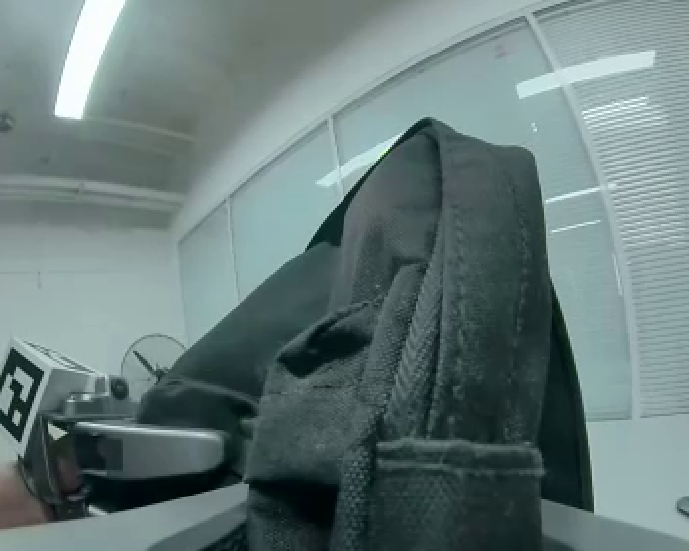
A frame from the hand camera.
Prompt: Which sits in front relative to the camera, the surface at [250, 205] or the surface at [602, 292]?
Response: surface at [602, 292]

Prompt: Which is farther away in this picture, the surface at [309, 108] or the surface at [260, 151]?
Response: surface at [260, 151]

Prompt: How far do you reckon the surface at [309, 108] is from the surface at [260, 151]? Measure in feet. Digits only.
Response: 1.5

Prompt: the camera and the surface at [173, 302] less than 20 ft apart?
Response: yes

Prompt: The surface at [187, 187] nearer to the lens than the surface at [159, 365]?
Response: no

